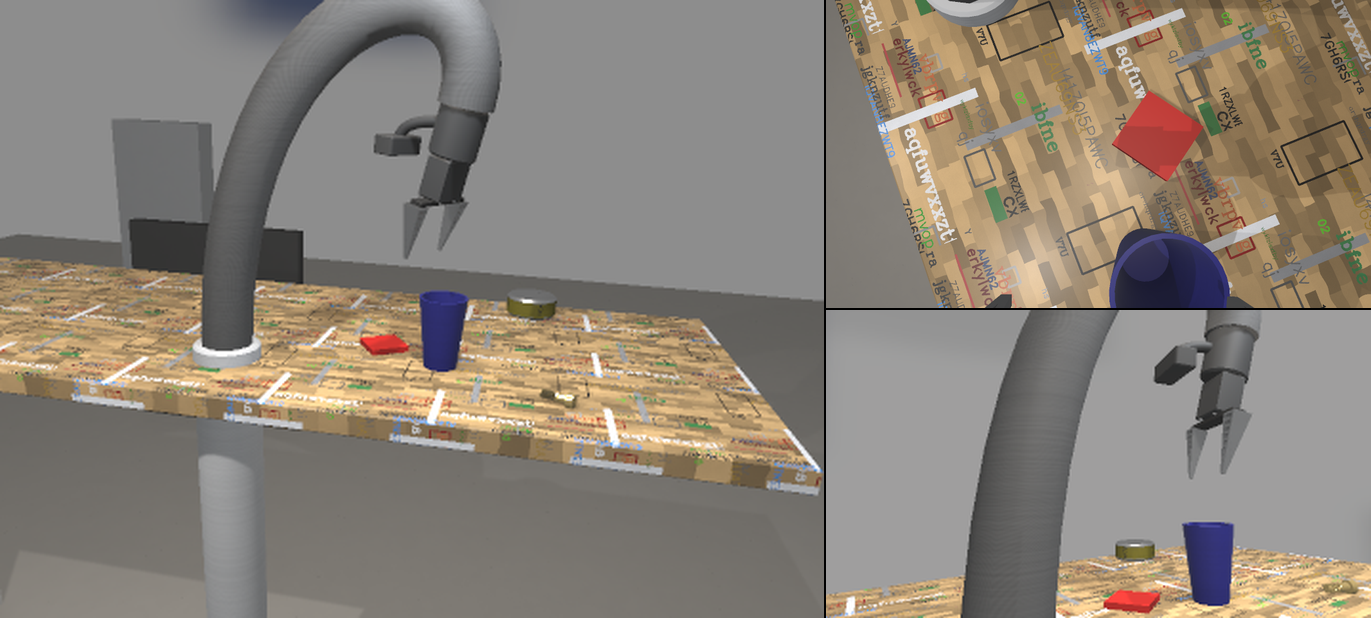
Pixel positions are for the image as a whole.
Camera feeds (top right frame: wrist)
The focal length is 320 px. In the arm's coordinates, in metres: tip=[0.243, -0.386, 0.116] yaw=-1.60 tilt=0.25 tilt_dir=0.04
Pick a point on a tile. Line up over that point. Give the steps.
Tile: at (1157, 135)
Where the gripper would land: (1108, 235)
Error right in the image ≈ 0.042 m
Error up in the image ≈ 0.083 m
Image right, in the arm's axes = (cos(yaw), sin(yaw)) = (cos(-1.60), sin(-1.60)) = (-0.029, -1.000)
Image up, in the arm's axes = (-sin(yaw), cos(yaw)) = (1.000, -0.029)
Move = error right × image right + error up × image up = 0.042 × (-0.029, -1.000) + 0.083 × (1.000, -0.029) = (0.082, -0.044) m
New position = tip + move = (0.243, -0.386) + (0.082, -0.044) = (0.325, -0.430) m
Distance to move = √(0.082² + (-0.044)²) = 0.093 m
Lined up already (within 0.02 m)? 0.093 ≥ 0.02, so no
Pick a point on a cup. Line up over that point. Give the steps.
Cup: at (1166, 272)
Where the gripper would land: (1108, 235)
Error right in the image ≈ 0.048 m
Error up in the image ≈ -0.029 m
Image right, in the arm's axes = (cos(yaw), sin(yaw)) = (cos(-1.60), sin(-1.60)) = (-0.029, -1.000)
Image up, in the arm's axes = (-sin(yaw), cos(yaw)) = (1.000, -0.029)
Move = error right × image right + error up × image up = 0.048 × (-0.029, -1.000) + (-0.029) × (1.000, -0.029) = (-0.030, -0.047) m
New position = tip + move = (0.243, -0.386) + (-0.030, -0.047) = (0.213, -0.433) m
Distance to move = √((-0.030)² + (-0.047)²) = 0.056 m
Lined up already (within 0.02 m)? 0.056 ≥ 0.02, so no
